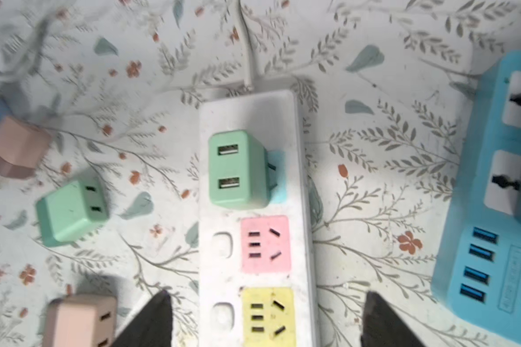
Q: To crop the green plug located at x=236, y=152 out of this picture while leaving the brown-pink plug located at x=18, y=143 in, which edge, right or left, should the crop come from?
A: right
Q: To put the green plug located at x=236, y=152 on the opposite side of the brown-pink plug located at x=18, y=143 in the camera's view, should it be moved left or right?
A: left
Q: A helper must lay a rope straight from the camera to one object. Which requires the longest rope, the brown-pink plug located at x=18, y=143 or the green plug located at x=236, y=152?
A: the brown-pink plug
